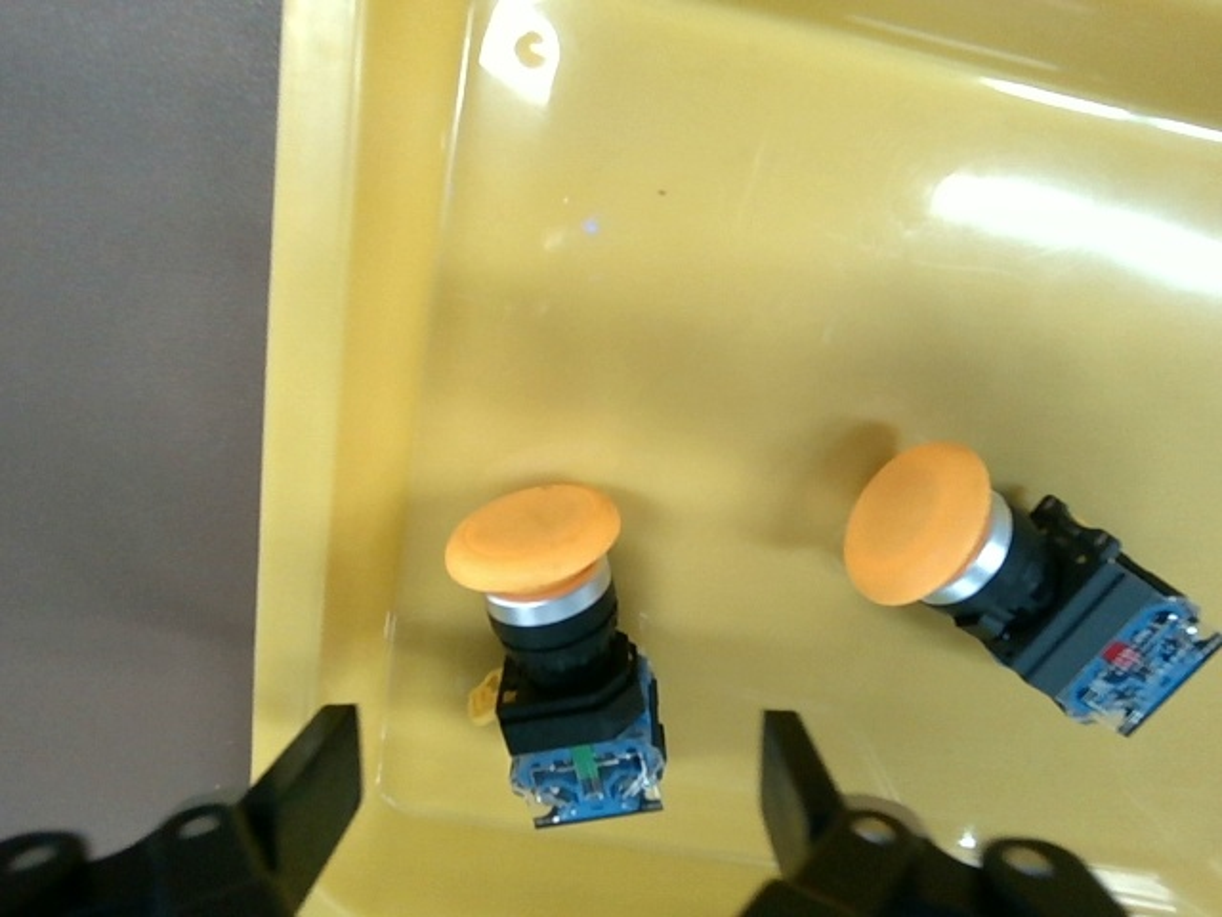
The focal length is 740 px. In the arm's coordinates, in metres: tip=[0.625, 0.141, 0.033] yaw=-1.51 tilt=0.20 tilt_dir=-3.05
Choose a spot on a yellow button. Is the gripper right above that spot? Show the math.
Yellow button: pixel (550, 640)
Spot straight below the gripper: (568, 716)
Gap right in the picture ≈ -0.004 m
Gap up in the picture ≈ 0.021 m
Picture right, in the arm's axes = (cos(yaw), sin(yaw)) = (cos(-1.51), sin(-1.51)) = (0.061, -0.998)
Picture up, in the arm's axes = (-sin(yaw), cos(yaw)) = (0.998, 0.061)
Move = gap right × picture right + gap up × picture up = -0.004 × (0.061, -0.998) + 0.021 × (0.998, 0.061) = (0.021, 0.005) m
Goal = tip + move = (0.625, 0.141) + (0.021, 0.005) = (0.646, 0.146) m
Length of the move = √(0.021² + 0.005²) = 0.022 m
Lined up (within 0.02 m)? 0.022 ≥ 0.02, so no
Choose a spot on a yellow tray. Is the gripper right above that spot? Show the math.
Yellow tray: pixel (764, 287)
Spot straight below the gripper: (568, 716)
Gap right in the picture ≈ 0.046 m
Gap up in the picture ≈ 0.092 m
Picture right, in the arm's axes = (cos(yaw), sin(yaw)) = (cos(-1.51), sin(-1.51)) = (0.061, -0.998)
Picture up, in the arm's axes = (-sin(yaw), cos(yaw)) = (0.998, 0.061)
Move = gap right × picture right + gap up × picture up = 0.046 × (0.061, -0.998) + 0.092 × (0.998, 0.061) = (0.095, -0.040) m
Goal = tip + move = (0.625, 0.141) + (0.095, -0.040) = (0.720, 0.101) m
Length of the move = √(0.095² + (-0.040)²) = 0.103 m
Lined up (within 0.02 m)? 0.103 ≥ 0.02, so no
